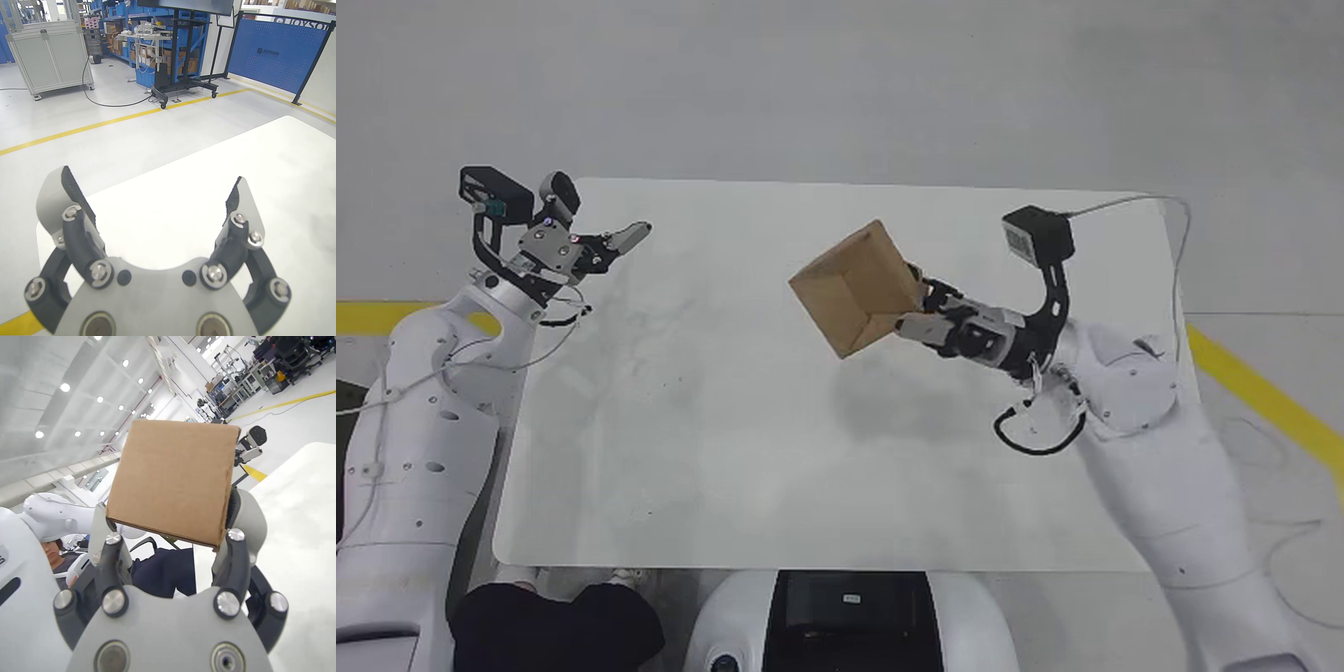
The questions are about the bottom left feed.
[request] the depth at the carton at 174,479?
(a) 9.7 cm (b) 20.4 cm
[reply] (a)
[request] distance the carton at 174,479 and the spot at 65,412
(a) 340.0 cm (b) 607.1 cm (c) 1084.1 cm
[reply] (b)
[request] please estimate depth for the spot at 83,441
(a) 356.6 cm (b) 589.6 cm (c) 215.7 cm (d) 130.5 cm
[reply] (b)
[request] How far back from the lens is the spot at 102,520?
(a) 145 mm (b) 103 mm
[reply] (b)
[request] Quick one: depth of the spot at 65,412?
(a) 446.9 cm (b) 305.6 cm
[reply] (a)
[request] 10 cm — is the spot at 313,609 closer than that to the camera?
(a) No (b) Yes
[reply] (a)
